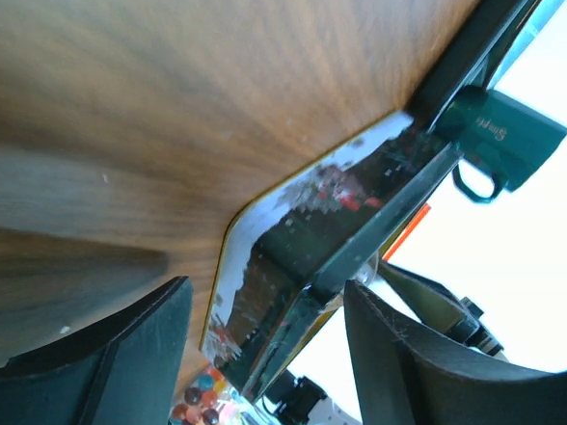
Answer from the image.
[request] Length of the straight line joining the spot at pixel <40, 241> and the spot at pixel <431, 160>? (Unit: cm)
[reply] 20.7 centimeters.
[request] Length of the straight line joining the spot at pixel <437, 56> and the spot at pixel <342, 73>? (Unit: cm)
[reply] 13.5 centimeters.
[request] Length of the straight line joining the spot at pixel <168, 22> and the spot at pixel <523, 197>? (Unit: cm)
[reply] 92.0 centimeters.
[request] How far away does the spot at pixel <437, 56> sit from the point where this was shot? (Unit: cm)
[reply] 25.6 centimeters.
